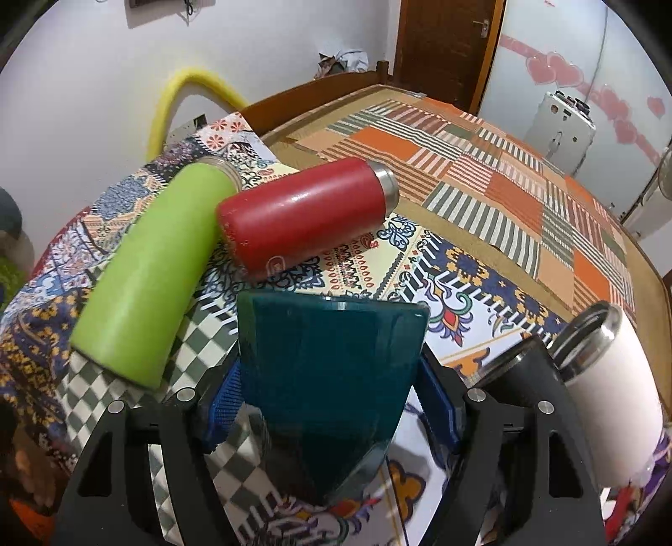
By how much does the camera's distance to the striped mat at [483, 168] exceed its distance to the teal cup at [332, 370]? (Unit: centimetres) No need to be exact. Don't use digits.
fifty-one centimetres
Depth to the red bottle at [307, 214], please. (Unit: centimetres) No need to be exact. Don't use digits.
fifteen centimetres
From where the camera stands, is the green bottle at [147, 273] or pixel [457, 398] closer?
pixel [457, 398]
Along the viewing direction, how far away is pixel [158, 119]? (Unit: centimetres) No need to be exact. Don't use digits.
seventy-six centimetres
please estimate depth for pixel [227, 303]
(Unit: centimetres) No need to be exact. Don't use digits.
seventeen centimetres
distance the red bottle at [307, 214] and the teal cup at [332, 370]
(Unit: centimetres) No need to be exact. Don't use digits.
ten centimetres
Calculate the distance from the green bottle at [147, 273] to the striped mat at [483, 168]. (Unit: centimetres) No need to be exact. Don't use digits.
seventy-nine centimetres
